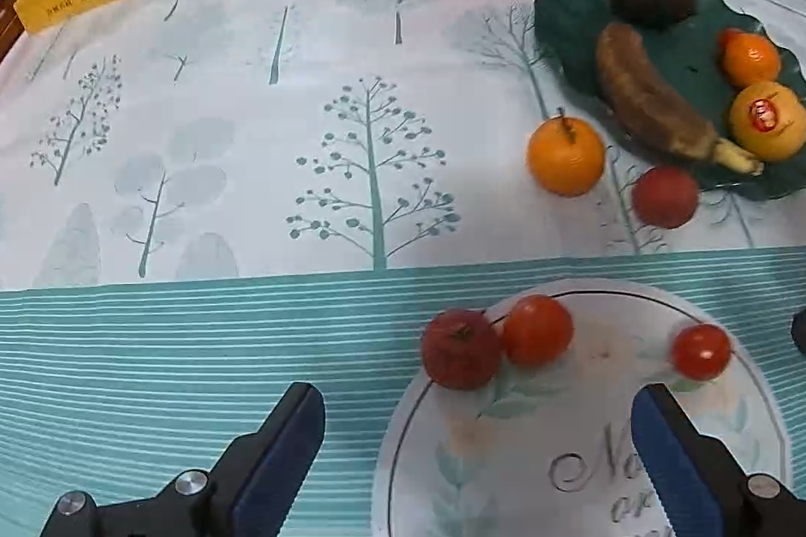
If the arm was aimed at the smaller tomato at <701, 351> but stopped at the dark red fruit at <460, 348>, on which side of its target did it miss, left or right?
left

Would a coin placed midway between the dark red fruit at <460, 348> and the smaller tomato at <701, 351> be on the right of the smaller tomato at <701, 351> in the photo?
no

